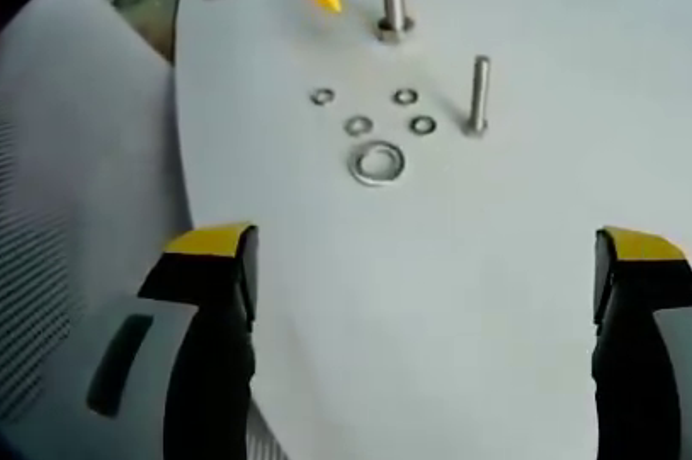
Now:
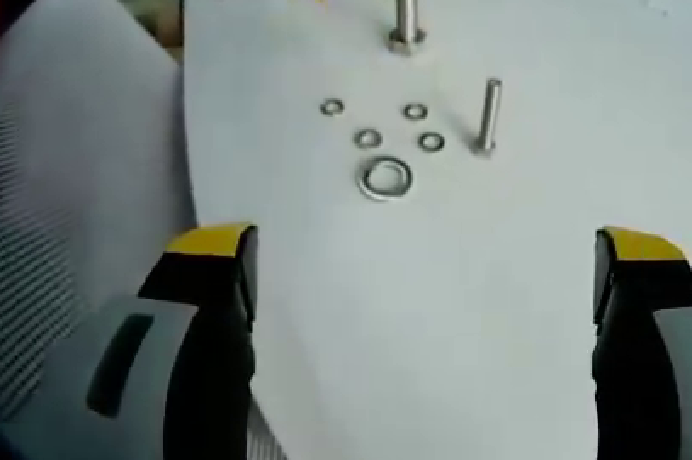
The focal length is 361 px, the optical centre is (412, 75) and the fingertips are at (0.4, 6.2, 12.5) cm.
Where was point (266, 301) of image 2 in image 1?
[264, 300]
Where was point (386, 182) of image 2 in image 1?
[378, 167]
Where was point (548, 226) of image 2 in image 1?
[543, 207]
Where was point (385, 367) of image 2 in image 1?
[383, 359]
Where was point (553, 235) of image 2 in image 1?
[548, 215]
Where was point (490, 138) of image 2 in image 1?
[481, 118]
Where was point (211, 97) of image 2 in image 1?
[204, 95]
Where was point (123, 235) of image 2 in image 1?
[118, 234]
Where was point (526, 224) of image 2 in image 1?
[521, 205]
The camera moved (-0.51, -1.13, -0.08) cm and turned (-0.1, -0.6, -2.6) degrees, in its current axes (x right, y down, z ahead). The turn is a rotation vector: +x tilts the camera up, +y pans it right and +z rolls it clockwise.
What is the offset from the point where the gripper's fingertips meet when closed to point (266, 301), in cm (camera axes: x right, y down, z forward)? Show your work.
Match in image 1: (264, 300)
Lens distortion: too large to triangulate
Estimated depth ≈ 15.7 cm
Right of the camera ≈ -8.0 cm
Down from the camera ≈ 12.4 cm
From the fingertips = (right, down, depth) − fingertips = (-8.0, 12.4, 15.7) − (0.4, 6.2, 12.5) = (-8.4, 6.2, 3.2) cm
If I closed now, would that point be between the fingertips? no
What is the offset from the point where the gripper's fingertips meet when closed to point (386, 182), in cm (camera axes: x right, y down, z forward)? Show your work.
Match in image 1: (378, 167)
Lens distortion: too large to triangulate
Estimated depth ≈ 22.6 cm
Right of the camera ≈ -1.7 cm
Down from the camera ≈ 7.0 cm
From the fingertips = (right, down, depth) − fingertips = (-1.7, 7.0, 22.6) − (0.4, 6.2, 12.5) = (-2.1, 0.8, 10.1) cm
If I closed now, would that point be between the fingertips? no
